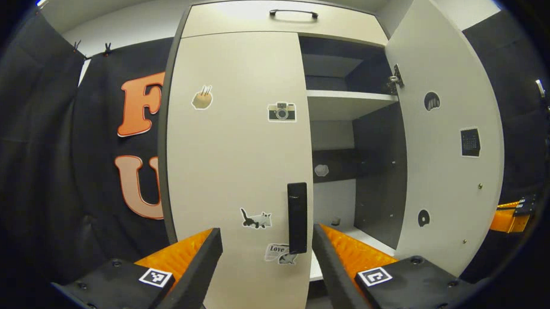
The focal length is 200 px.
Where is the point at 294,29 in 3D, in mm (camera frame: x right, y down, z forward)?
(46, -303, 326)

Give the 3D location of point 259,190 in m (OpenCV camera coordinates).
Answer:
(-0.024, 0.065, 0.299)

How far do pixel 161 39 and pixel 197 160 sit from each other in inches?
37.33

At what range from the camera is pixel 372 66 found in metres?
0.43

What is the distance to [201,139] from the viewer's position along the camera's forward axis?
0.29 metres

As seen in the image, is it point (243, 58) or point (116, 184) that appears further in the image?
point (116, 184)

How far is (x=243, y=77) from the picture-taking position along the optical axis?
1.009 feet

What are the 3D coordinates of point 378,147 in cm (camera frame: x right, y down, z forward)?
(28.3, -1.7, 47.2)

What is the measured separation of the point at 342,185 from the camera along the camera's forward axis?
24.12 inches

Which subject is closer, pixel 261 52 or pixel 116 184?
pixel 261 52

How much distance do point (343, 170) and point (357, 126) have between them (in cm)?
17.4

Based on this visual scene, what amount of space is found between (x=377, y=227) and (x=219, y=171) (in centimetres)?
46.3

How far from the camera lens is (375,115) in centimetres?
46.7

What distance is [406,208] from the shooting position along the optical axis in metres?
0.34

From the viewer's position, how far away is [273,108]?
30.8cm

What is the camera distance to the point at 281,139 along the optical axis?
30.6 centimetres

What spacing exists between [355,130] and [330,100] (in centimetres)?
27.3

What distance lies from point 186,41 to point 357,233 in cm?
75.1

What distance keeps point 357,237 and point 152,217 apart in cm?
81.4

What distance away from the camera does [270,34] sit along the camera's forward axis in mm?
320

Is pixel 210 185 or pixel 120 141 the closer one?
pixel 210 185
